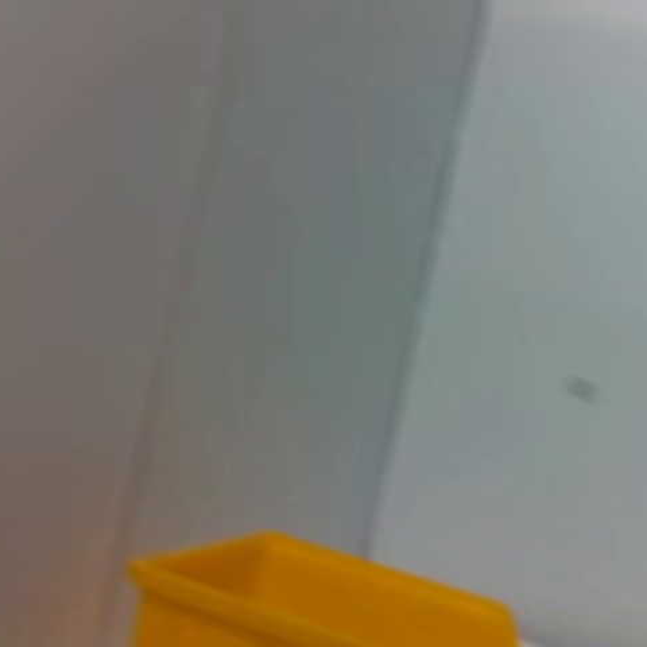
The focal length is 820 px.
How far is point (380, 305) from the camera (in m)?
0.91
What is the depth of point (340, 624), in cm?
54.0
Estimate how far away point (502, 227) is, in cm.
91.0
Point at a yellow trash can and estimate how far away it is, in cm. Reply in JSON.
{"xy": [271, 589], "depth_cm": 55.9}
